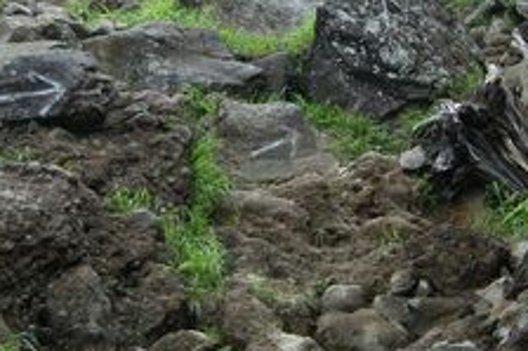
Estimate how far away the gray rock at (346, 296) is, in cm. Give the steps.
Opposite edges: (319, 300), (367, 300)
True size ≈ 30.9 cm
Size in the image = 367 - 319 = 48 px
Focal length ≈ 950 px
Distance from the camera = focal length * true size / size in the image = 950 * 30.9 / 48 = 611.6 cm
